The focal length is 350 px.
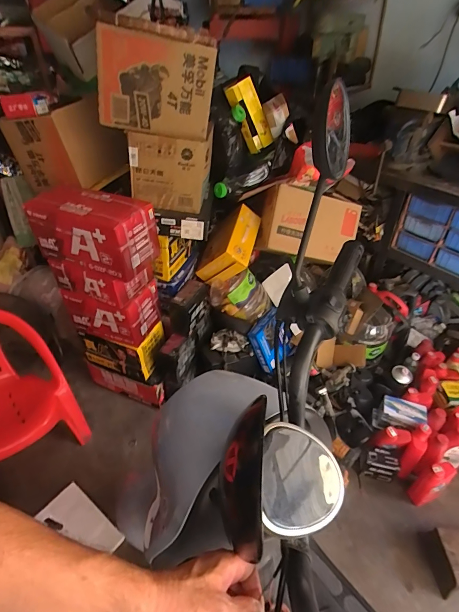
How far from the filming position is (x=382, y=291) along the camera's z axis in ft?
6.65

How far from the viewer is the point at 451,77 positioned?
7.170 feet

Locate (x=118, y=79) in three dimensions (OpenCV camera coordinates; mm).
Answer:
(-369, -751, 1161)

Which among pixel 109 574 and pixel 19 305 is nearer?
pixel 109 574

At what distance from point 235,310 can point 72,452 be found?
3.287 feet

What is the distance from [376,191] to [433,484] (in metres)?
1.52

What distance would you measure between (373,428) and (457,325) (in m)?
1.15

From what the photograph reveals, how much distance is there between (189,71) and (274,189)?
0.64 metres

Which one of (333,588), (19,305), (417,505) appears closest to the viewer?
(333,588)

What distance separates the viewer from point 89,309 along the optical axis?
143.2cm

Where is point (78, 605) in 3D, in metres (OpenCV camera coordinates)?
(-0.133, 0.265, 0.309)

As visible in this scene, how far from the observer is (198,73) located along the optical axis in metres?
1.16

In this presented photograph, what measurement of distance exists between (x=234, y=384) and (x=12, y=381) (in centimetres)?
124.8

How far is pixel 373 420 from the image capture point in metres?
1.55

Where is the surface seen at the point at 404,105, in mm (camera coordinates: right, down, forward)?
(842, -965, 1685)

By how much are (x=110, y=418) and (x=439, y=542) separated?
141.2 centimetres

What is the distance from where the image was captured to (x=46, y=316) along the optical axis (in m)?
1.87

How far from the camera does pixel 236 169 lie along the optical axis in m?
1.80

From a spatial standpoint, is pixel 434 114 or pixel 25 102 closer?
pixel 25 102

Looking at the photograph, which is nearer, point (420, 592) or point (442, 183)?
point (420, 592)

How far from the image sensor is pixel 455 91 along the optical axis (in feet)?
6.27

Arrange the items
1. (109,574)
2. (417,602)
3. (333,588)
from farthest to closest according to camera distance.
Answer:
(417,602)
(333,588)
(109,574)

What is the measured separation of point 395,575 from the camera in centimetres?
119.3
